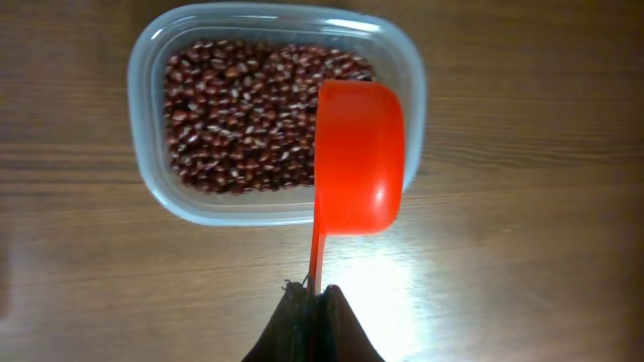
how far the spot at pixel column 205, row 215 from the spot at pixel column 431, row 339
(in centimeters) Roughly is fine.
~28 centimetres.

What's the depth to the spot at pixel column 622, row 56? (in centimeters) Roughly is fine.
~31 centimetres.

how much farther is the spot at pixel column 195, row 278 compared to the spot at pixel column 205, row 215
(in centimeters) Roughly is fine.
~8 centimetres.

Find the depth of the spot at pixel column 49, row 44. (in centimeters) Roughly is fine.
~21 centimetres.

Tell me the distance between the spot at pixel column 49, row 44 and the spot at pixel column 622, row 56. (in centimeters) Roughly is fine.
~48 centimetres.

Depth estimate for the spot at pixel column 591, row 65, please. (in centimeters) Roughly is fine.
~31 centimetres.

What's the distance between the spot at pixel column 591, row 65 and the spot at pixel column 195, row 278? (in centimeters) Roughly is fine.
~41 centimetres.

